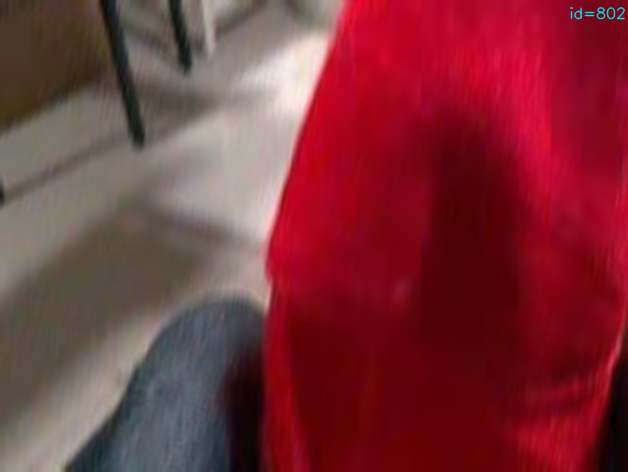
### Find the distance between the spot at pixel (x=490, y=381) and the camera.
That's 0.075 meters.

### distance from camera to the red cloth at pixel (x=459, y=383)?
Somewhere near 0.075 meters.

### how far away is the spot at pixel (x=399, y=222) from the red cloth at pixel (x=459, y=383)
The distance is about 0.017 meters.

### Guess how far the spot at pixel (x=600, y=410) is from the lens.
Maybe 0.077 meters.

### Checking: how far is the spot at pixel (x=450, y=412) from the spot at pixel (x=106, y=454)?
Around 0.031 meters, point to point.

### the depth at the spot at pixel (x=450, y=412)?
0.077 meters, roughly.

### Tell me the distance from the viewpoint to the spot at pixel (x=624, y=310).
Its depth is about 0.074 meters.

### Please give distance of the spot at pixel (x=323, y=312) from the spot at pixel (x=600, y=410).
Roughly 0.029 meters in a straight line.

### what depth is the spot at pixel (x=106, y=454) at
0.065 meters or so.

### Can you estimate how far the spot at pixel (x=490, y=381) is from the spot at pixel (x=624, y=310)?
The distance is about 0.014 meters.

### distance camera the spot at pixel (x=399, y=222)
The spot at pixel (x=399, y=222) sits about 0.069 meters away.

